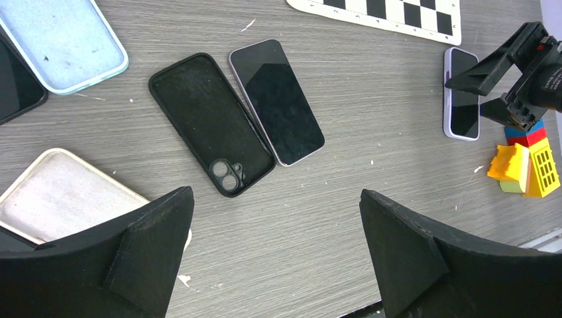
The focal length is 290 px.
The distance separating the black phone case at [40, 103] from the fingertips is 24.4 cm.
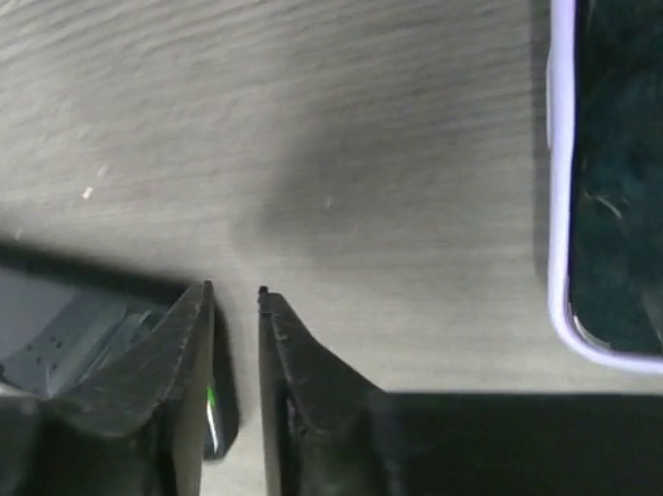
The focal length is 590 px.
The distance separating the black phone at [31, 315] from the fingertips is 10.0 cm.
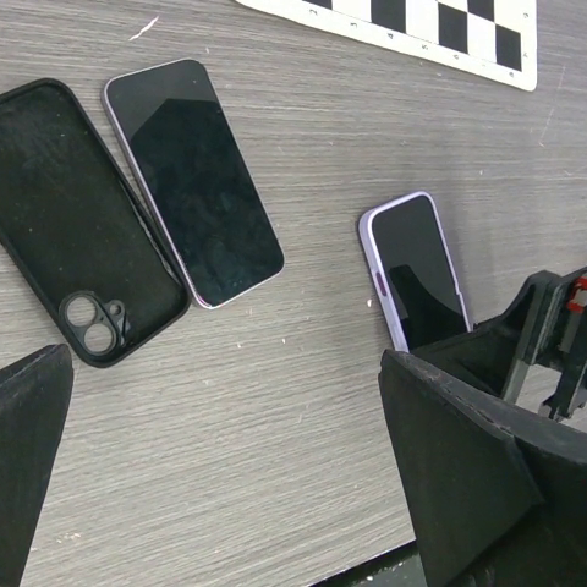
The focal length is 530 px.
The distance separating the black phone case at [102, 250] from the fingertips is 17.2 cm.
